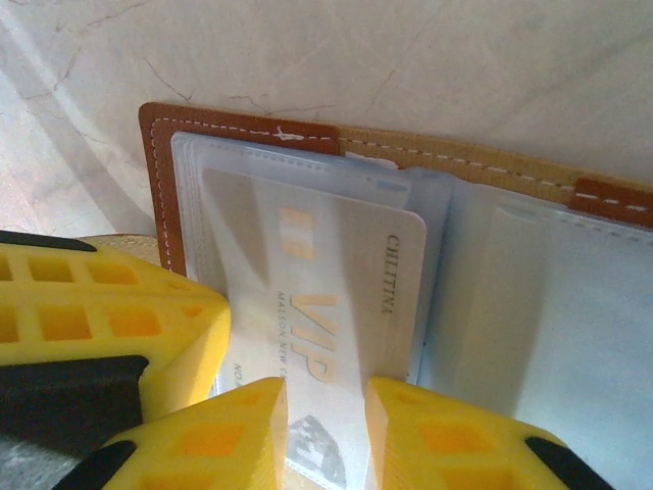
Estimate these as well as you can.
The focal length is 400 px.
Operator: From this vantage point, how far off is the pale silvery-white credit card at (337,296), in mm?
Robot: 88
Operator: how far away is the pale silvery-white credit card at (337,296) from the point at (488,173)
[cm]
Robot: 3.9
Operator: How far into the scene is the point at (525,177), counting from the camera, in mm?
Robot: 69
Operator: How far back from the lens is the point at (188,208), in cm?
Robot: 10.6
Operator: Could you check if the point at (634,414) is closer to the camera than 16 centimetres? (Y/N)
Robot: Y
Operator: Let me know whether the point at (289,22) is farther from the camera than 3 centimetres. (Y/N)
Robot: Y
